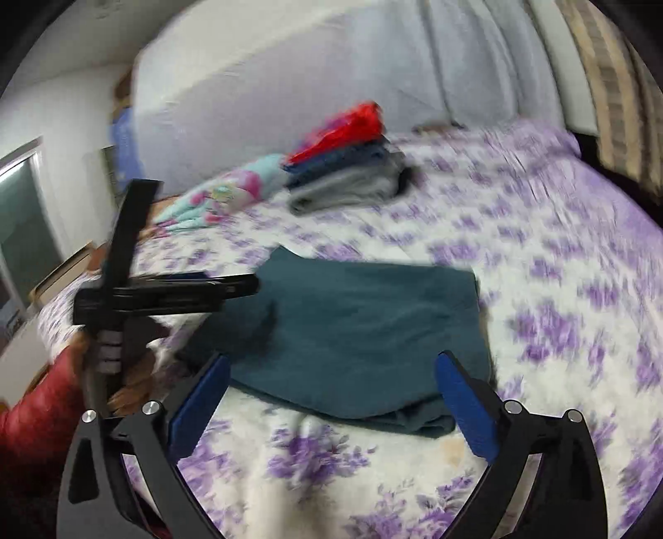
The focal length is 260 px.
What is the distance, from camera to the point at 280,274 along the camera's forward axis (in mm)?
265

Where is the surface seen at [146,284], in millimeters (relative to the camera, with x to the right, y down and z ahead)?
(-138, 2, 151)

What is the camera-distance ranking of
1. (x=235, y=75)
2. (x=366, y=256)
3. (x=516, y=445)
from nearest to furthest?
(x=516, y=445), (x=366, y=256), (x=235, y=75)

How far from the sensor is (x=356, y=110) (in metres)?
0.477

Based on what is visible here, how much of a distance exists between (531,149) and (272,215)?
29.00 inches

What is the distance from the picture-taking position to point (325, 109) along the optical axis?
0.769m

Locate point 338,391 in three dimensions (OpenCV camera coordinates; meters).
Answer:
(0.003, 0.069, 0.150)

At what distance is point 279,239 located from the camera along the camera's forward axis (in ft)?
1.479

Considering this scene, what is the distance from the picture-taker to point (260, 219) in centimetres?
61.3

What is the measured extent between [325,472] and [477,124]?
2.943 ft

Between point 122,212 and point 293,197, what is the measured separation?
438mm

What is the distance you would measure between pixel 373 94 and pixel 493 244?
2.285ft

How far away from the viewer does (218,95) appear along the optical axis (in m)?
0.801

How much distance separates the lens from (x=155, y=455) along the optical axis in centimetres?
4.2

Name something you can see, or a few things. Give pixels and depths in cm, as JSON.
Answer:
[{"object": "dark teal pants", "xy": [356, 324], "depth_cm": 18.9}, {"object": "purple-flowered bed", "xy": [539, 265], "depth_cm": 20.6}]

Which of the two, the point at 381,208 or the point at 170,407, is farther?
the point at 381,208

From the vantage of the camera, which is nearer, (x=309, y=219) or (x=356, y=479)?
(x=356, y=479)

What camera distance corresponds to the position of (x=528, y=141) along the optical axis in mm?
470
